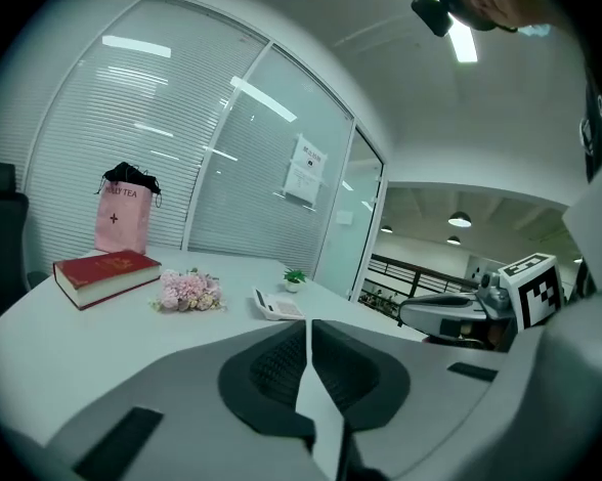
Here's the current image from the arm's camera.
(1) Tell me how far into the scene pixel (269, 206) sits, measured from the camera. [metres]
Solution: About 1.077 metres.
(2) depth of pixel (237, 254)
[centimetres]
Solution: About 99.2 centimetres.
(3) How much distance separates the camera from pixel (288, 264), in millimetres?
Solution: About 1284 millimetres.
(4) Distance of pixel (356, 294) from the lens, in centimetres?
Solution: About 217.7 centimetres.
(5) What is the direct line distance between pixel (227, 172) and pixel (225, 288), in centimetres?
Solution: About 70.6 centimetres.
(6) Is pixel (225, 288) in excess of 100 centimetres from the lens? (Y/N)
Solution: N.
